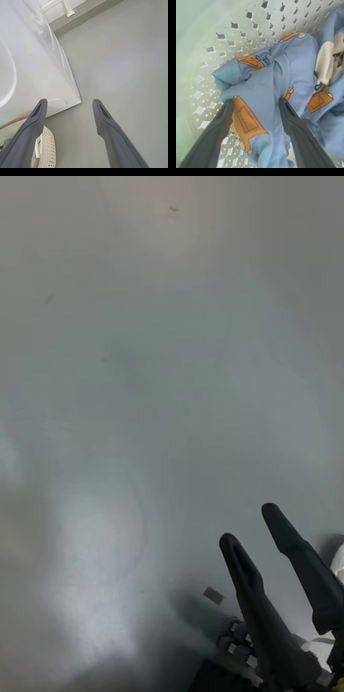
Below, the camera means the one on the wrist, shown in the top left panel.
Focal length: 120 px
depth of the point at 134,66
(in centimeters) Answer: Approximately 51.9 centimeters.
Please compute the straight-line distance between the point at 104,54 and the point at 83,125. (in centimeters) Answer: My estimate is 38.5 centimeters.
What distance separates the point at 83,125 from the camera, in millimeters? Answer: Its depth is about 444 millimeters.
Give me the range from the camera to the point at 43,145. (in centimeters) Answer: Its depth is about 32.3 centimeters.
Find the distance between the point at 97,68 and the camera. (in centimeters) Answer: It's roughly 59.3 centimeters from the lens.
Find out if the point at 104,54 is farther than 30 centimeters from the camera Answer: Yep.
